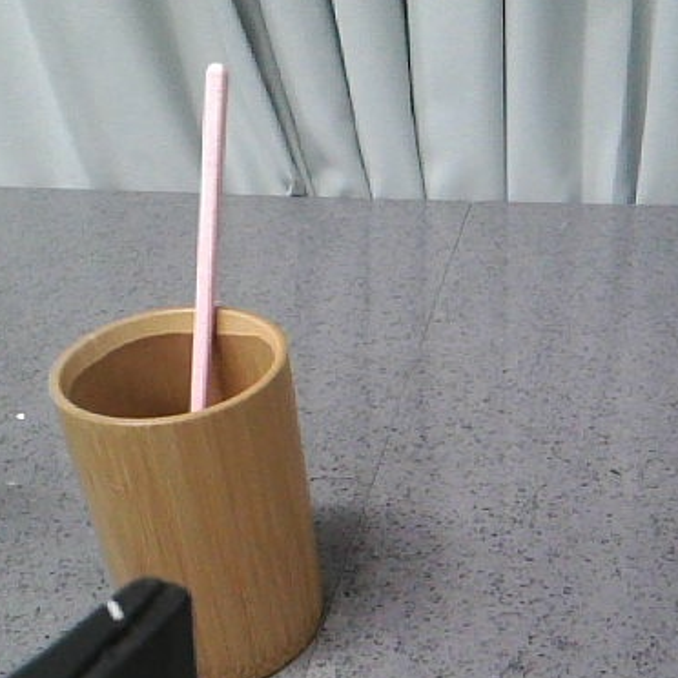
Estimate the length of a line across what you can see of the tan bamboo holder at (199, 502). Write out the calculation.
Physical span ≈ 15.0 cm
Opposite edges: (151, 313), (268, 675)
Span in pixels = √((268 − 151)² + (675 − 313)²) = 380 px
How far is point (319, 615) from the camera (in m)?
0.39
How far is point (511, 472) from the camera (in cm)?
46.5
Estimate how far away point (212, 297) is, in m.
0.35
